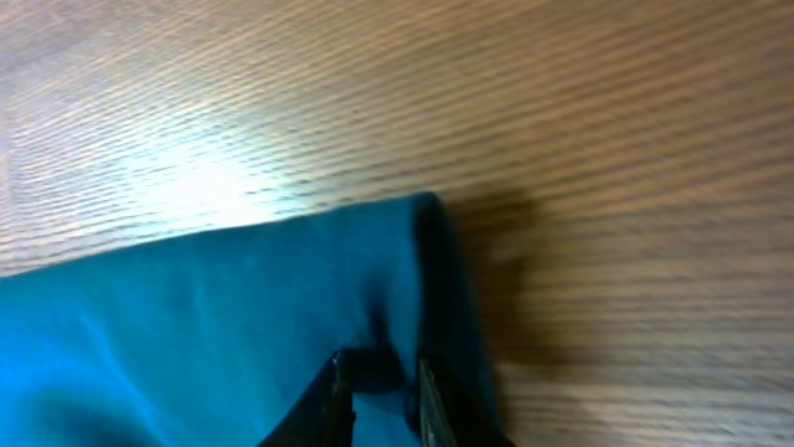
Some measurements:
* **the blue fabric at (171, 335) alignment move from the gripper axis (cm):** left: 7.8 and down: 2.4
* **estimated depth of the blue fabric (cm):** 14.1
